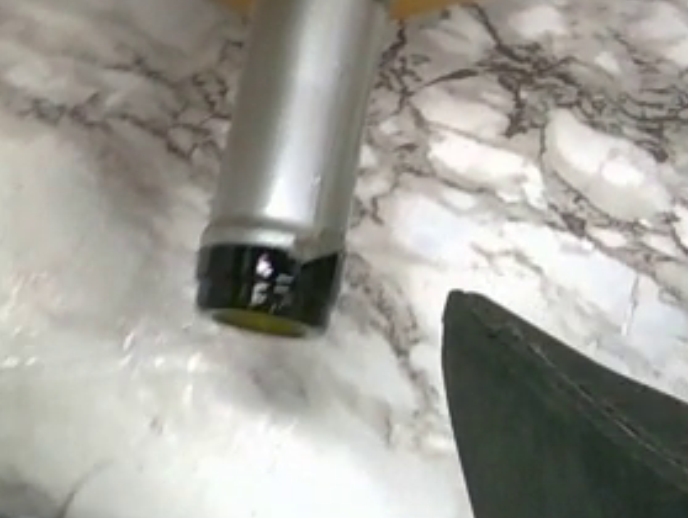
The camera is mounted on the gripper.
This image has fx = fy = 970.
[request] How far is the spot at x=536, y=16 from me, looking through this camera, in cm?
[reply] 29.8 cm
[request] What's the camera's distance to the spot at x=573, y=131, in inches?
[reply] 11.4 in
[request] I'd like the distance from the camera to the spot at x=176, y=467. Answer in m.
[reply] 0.255 m
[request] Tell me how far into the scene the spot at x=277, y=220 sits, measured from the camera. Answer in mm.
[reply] 181 mm
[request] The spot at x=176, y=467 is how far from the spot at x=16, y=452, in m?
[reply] 0.043 m
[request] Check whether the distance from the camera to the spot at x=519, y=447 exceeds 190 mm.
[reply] no
